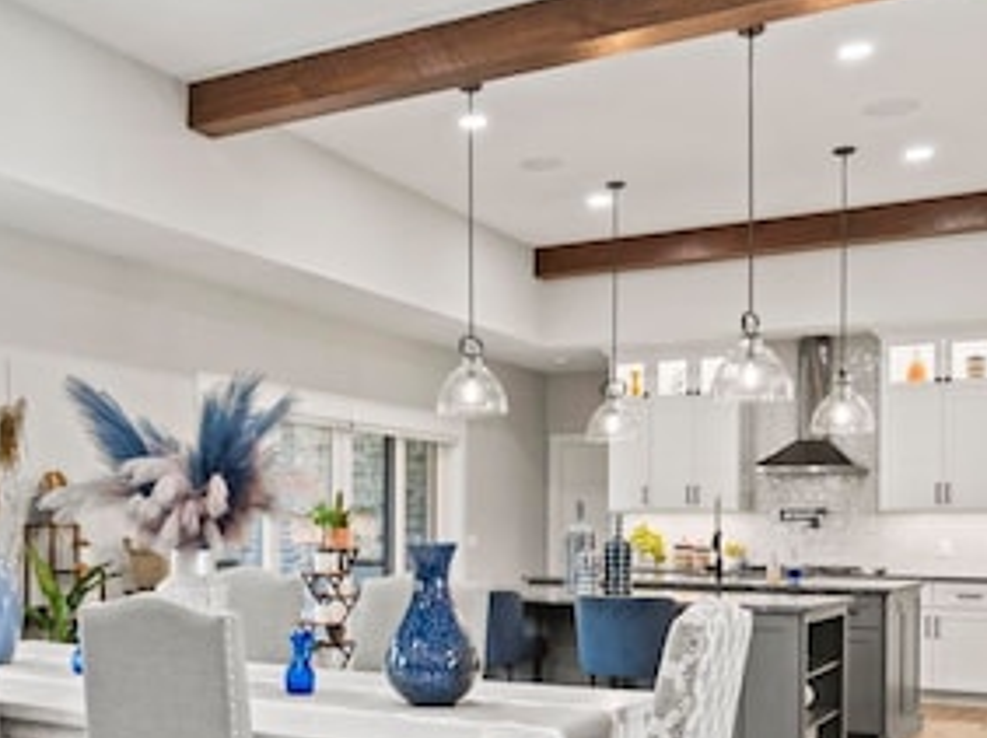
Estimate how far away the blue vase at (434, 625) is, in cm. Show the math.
Edges: (432, 540), (431, 708)
Actual span ~ 38.0 cm
Span in pixels = sqrt((432 - 431)**2 + (708 - 540)**2) = 168 px
Focal length ~ 1320 px
Depth = focal length * actual span / span in pixels = 1320 * 38.0 / 168 = 298.6 cm
